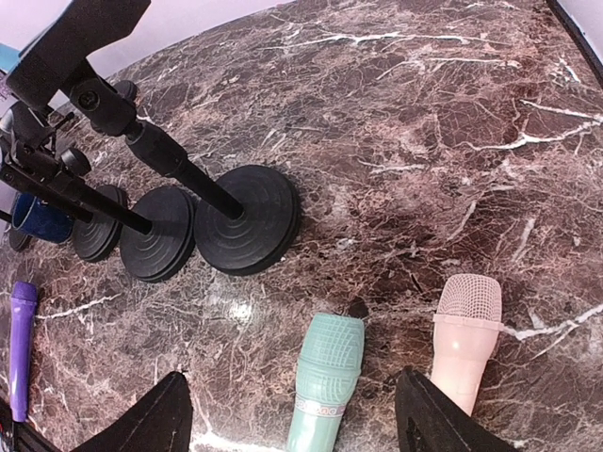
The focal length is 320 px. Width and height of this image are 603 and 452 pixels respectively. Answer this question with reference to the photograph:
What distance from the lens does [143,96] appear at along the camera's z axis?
1.568 ft

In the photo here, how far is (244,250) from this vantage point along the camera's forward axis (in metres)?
0.276

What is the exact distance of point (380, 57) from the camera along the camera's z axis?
325mm

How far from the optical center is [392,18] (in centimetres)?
34.4

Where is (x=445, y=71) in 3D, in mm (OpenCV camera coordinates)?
(161, -165, 289)

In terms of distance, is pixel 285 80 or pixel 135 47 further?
pixel 135 47

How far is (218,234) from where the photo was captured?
11.47 inches

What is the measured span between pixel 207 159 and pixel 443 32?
32.2 cm

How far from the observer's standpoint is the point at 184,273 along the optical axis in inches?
12.36

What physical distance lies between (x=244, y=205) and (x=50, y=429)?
44.1 centimetres

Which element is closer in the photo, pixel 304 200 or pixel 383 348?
pixel 383 348

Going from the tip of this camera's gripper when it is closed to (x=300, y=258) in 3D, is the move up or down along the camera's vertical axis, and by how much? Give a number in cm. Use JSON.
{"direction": "up", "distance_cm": 2.5}

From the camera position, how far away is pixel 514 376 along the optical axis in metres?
0.180

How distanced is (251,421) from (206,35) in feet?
1.851

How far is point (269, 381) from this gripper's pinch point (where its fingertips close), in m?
0.170

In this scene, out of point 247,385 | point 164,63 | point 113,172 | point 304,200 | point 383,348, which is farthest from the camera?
point 164,63

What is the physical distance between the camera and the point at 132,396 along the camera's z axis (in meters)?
0.285

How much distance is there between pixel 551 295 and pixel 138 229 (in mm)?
385

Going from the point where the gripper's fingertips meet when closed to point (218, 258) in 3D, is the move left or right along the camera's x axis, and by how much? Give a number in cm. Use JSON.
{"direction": "left", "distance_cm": 6.8}

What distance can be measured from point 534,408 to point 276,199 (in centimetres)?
27.5

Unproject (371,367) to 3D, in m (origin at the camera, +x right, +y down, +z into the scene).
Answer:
(0.059, 0.106, 0.223)

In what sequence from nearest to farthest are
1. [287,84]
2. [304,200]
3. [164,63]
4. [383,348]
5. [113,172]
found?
[383,348], [304,200], [287,84], [113,172], [164,63]

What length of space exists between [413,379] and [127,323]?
32.8 centimetres

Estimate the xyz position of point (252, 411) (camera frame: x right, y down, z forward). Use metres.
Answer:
(-0.033, 0.155, 0.240)

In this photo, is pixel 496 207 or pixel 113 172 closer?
pixel 496 207

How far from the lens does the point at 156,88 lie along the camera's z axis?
470 mm

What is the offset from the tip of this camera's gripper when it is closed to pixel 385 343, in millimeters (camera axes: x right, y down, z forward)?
(70, 36, 132)
